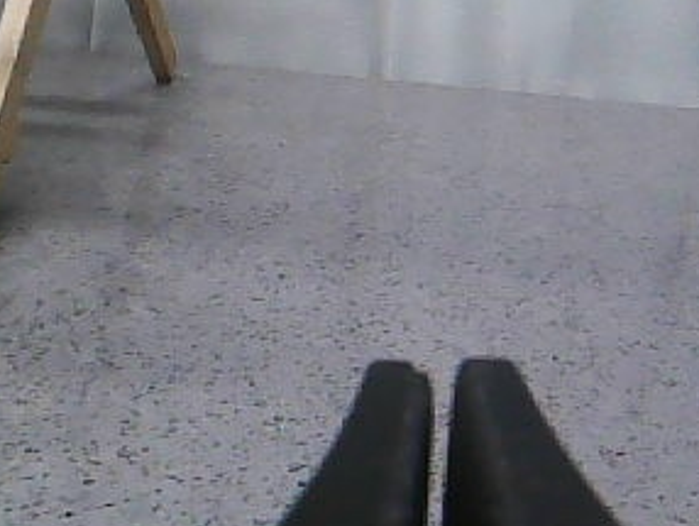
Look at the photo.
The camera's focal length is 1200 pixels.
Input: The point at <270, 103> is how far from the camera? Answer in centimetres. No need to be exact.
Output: 66
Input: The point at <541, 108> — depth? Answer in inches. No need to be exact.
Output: 27
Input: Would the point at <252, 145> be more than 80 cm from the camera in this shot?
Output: no
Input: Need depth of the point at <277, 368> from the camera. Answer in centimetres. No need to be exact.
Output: 39
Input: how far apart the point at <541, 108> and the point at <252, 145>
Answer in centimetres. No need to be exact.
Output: 18
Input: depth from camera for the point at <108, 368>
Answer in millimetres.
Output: 385
